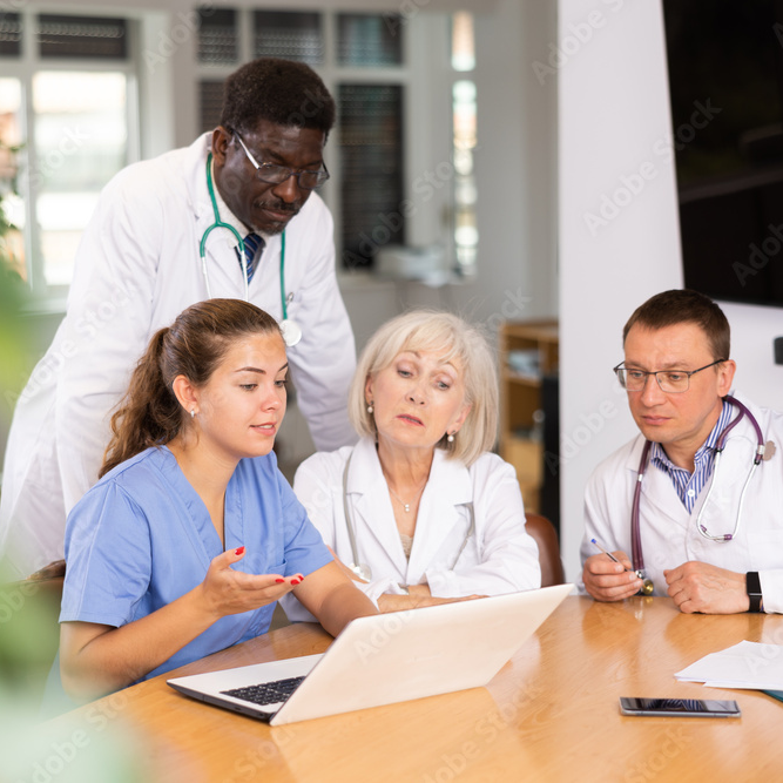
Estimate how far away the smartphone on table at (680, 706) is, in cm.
144.9
